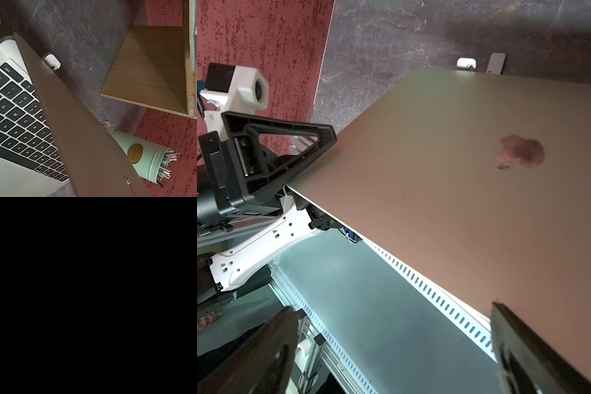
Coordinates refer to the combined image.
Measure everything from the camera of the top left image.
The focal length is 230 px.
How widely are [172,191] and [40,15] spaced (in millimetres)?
709

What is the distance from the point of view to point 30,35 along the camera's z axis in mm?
361

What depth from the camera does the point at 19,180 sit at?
0.329 meters

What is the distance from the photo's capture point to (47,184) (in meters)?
0.388

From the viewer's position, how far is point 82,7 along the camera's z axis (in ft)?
1.533

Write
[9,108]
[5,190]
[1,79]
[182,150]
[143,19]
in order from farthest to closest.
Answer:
[182,150], [143,19], [5,190], [9,108], [1,79]

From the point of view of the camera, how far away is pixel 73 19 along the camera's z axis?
45.2 centimetres

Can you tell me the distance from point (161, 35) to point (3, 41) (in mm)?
502

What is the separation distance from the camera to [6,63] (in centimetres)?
18.1

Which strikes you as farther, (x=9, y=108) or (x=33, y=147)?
(x=33, y=147)

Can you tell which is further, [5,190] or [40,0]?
[40,0]

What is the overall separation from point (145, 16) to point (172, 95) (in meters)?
0.302

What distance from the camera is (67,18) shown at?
0.433 metres

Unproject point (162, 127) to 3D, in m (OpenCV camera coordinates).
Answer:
(0.231, 0.113, 0.961)

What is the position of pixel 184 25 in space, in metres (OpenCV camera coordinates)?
(0.093, -0.076, 0.304)

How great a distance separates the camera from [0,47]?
0.170 meters

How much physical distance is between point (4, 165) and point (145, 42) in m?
0.465
